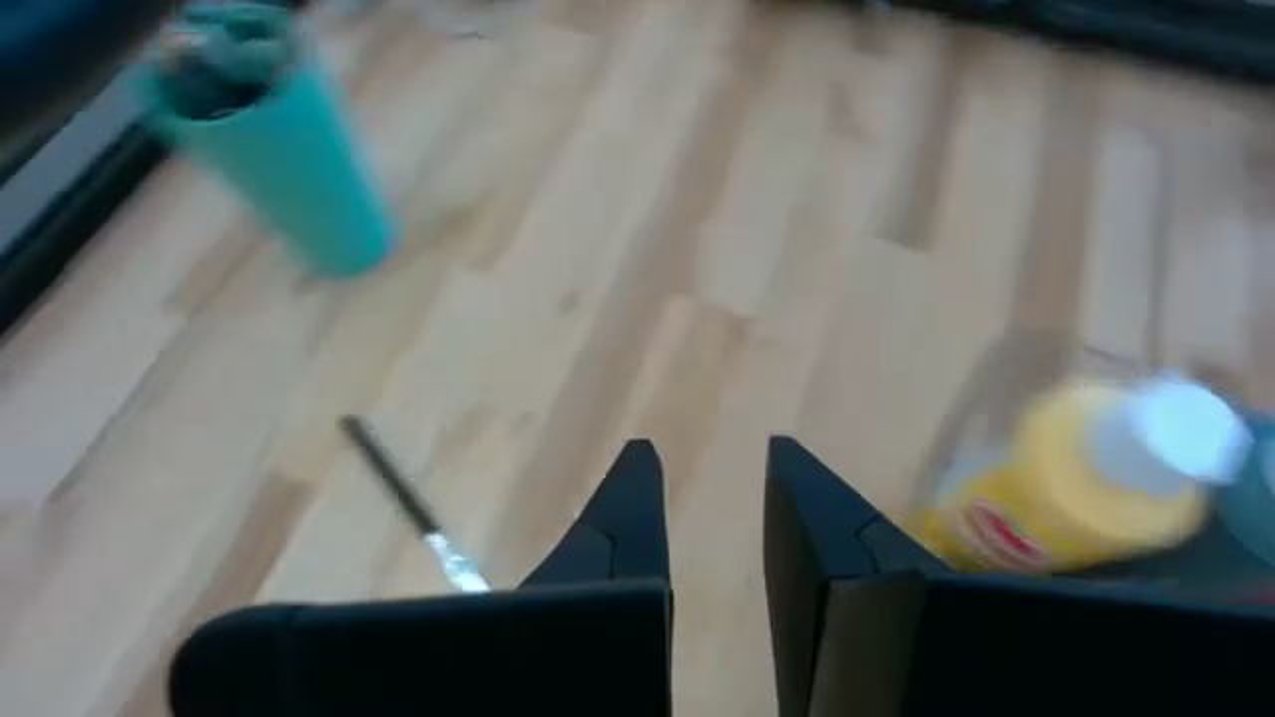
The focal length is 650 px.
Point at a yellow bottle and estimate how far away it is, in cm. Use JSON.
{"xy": [1086, 498], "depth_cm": 18.3}
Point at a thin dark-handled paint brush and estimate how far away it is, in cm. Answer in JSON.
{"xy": [427, 526], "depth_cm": 32.5}
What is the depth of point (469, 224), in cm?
40.6
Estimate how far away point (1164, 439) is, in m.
0.17
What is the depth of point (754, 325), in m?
0.37
